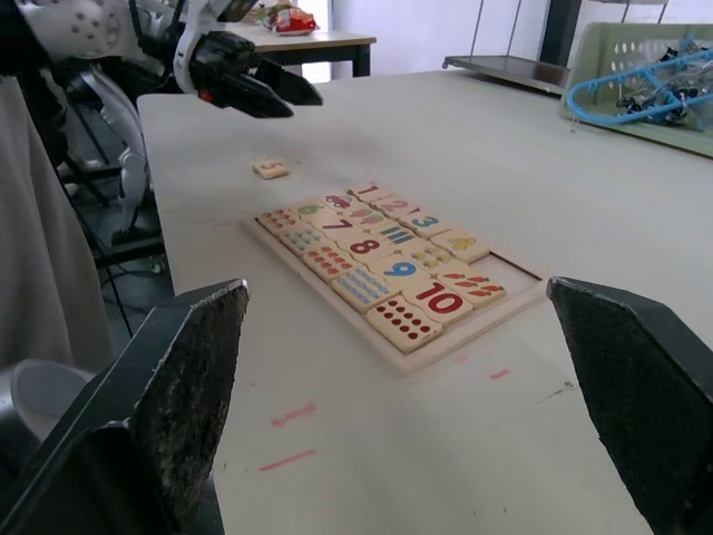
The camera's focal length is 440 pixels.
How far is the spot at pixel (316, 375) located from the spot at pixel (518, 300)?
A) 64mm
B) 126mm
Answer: B)
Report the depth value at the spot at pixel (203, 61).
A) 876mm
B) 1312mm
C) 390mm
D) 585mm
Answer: C)
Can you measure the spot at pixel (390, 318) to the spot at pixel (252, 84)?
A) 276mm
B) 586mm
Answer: A)
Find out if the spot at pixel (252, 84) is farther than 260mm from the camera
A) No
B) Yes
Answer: B)
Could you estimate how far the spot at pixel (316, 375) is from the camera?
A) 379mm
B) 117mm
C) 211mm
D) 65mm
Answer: C)
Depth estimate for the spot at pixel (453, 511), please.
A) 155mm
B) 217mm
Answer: A)
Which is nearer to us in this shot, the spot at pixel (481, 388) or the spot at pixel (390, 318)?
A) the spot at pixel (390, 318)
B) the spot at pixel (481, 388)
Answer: B)
